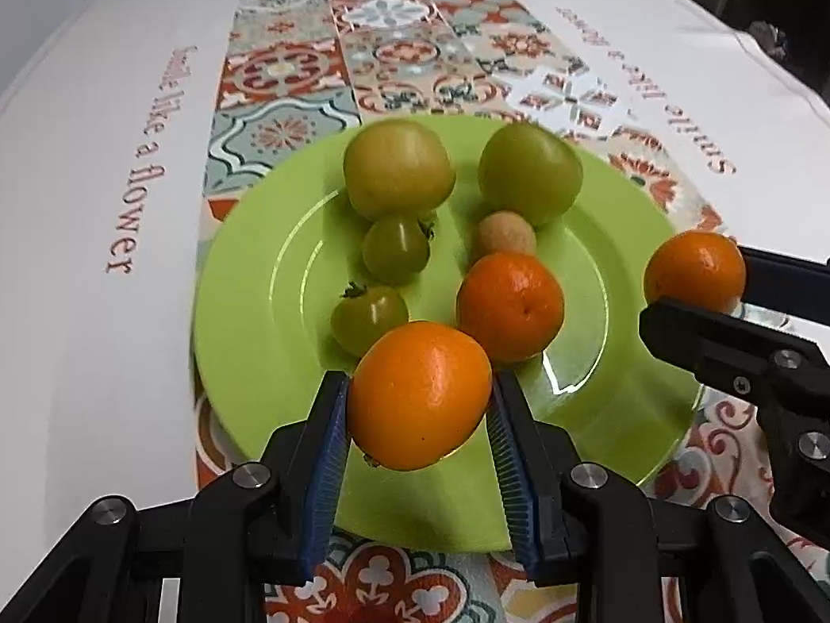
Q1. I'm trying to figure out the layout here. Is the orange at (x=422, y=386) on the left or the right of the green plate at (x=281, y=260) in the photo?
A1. right

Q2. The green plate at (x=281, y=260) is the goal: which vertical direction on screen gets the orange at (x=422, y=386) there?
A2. up

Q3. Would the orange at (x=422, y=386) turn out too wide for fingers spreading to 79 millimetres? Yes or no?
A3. no

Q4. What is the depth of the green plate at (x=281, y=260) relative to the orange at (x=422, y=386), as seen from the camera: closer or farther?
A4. farther

